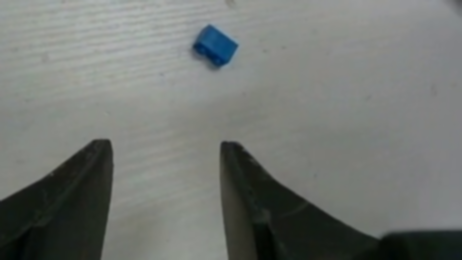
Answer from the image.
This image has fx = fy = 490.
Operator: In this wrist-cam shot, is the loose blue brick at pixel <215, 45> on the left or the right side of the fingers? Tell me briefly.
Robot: Right.
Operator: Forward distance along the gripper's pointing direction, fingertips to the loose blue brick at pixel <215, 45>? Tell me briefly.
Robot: 64 mm from the fingertips.
